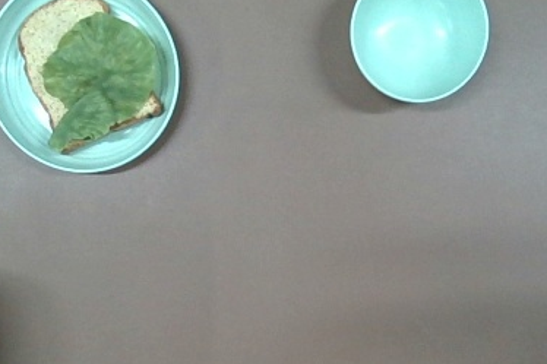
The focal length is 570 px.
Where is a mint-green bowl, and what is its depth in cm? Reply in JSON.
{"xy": [420, 24], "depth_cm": 58.7}
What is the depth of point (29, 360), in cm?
64.1
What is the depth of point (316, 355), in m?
0.646
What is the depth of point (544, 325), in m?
0.645
